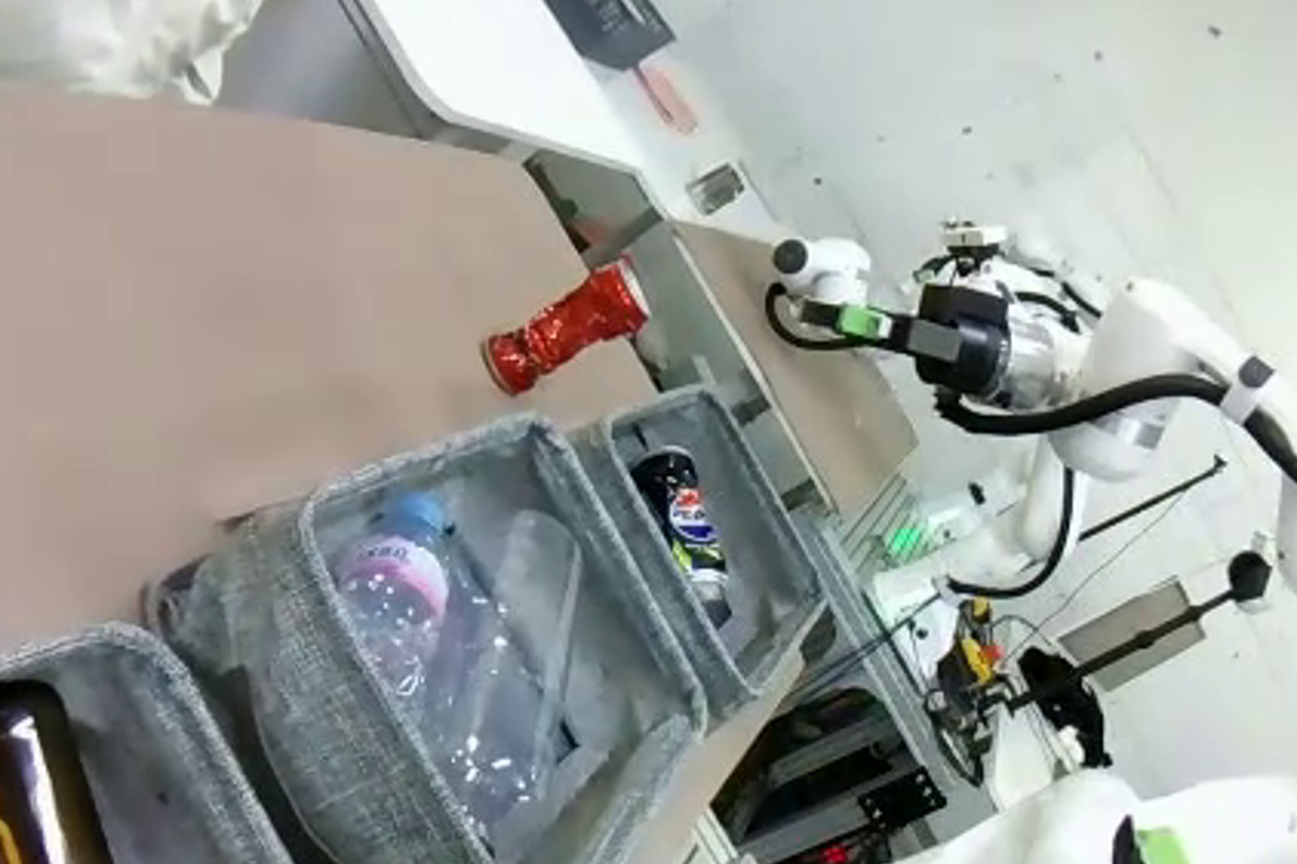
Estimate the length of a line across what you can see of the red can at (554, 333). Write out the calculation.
Real size ≈ 13.0 cm
Endpoints: (487, 368), (640, 289)
Apparent size = √((640 − 487)² + (368 − 289)²) = 172 px
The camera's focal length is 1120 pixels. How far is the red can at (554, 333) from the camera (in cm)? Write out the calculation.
Depth = focal length × real size ÷ apparent size = 1120 × 13.0 ÷ 172 = 84.7 cm
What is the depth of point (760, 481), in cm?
97.5
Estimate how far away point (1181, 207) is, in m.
2.622
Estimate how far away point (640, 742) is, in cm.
67.4
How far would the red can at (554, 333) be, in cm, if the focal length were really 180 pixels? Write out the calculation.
Depth = focal length × real size ÷ apparent size = 180 × 13.0 ÷ 172 = 13.6 cm
